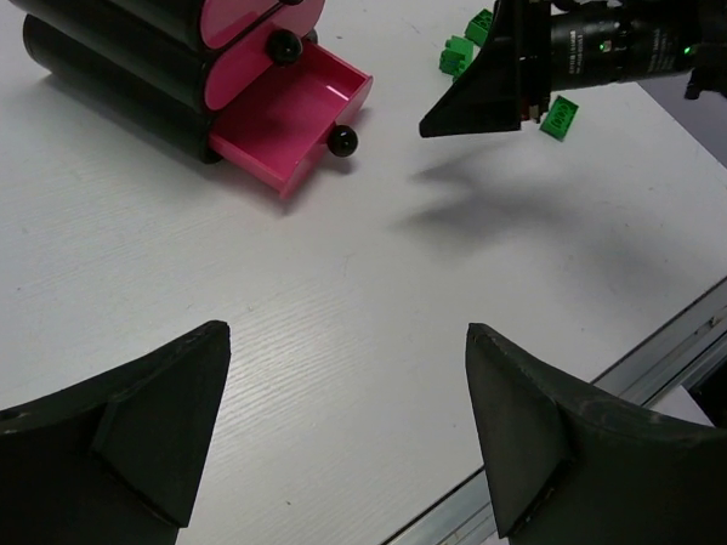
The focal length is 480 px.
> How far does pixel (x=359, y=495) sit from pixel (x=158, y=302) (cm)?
21.5 centimeters.
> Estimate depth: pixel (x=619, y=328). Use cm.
47.0 centimeters.
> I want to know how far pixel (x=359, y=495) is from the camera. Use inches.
13.5 inches.
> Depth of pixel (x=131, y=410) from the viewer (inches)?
3.4 inches.
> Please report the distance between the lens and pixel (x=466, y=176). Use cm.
52.1 centimeters.
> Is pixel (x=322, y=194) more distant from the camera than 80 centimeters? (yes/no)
No.
